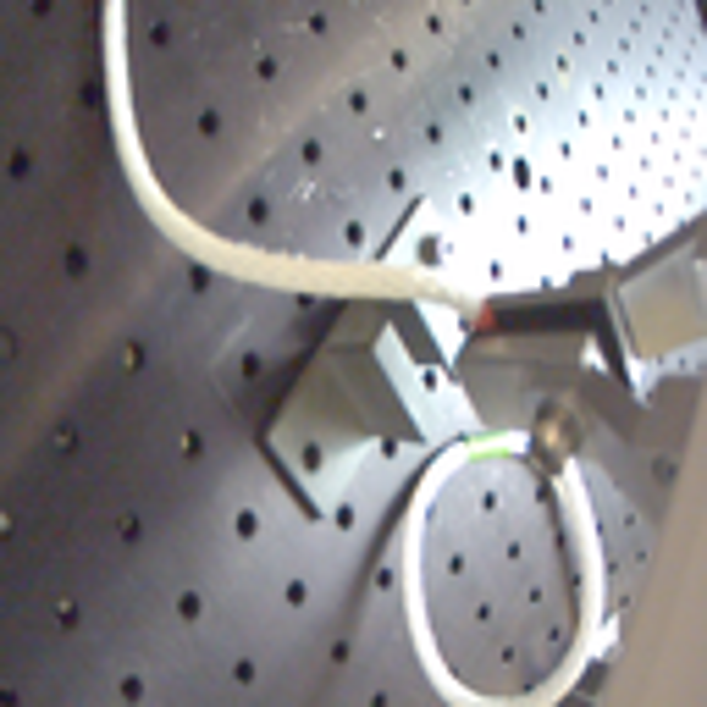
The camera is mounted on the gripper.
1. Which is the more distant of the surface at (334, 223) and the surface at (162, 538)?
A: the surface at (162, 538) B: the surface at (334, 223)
B
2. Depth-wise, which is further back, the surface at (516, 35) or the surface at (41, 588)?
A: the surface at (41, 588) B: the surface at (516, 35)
B
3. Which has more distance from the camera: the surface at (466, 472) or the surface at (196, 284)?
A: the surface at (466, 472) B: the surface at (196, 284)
A
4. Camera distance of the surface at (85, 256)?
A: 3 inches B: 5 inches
B
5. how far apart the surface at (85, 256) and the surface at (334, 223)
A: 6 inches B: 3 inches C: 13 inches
B
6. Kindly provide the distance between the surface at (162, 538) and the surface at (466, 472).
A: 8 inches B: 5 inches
B
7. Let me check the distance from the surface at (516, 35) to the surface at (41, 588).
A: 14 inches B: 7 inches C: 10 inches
C
